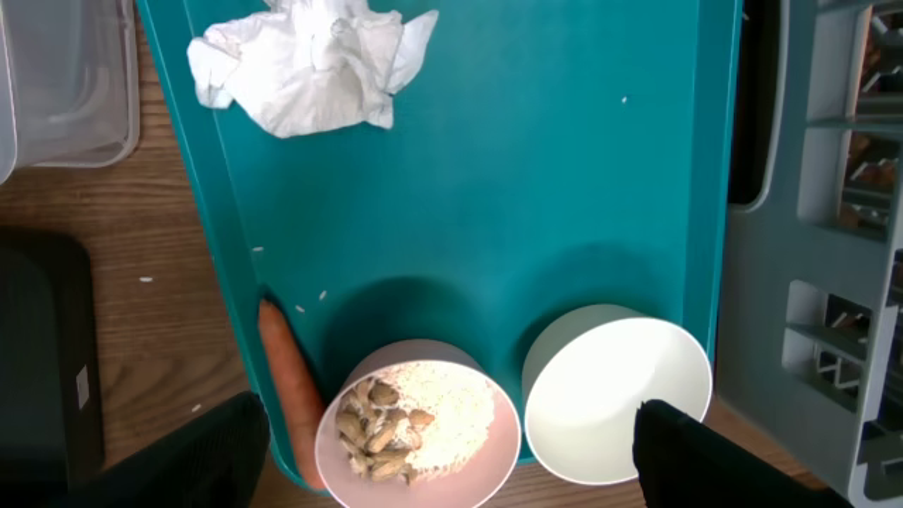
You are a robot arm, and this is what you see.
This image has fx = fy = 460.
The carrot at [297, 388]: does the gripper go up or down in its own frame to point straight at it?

down

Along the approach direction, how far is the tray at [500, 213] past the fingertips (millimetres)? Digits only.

188

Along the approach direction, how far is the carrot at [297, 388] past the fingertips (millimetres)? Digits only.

140

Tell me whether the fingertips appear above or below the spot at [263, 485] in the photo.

above

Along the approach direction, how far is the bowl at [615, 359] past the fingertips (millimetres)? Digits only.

170

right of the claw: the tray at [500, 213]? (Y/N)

Y

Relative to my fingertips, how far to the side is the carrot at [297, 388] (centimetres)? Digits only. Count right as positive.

-9.3

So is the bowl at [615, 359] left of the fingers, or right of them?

right

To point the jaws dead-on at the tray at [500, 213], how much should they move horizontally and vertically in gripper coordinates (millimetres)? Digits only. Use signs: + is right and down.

(28, 27)

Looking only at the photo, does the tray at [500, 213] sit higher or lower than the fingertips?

higher

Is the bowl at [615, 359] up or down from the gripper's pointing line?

down

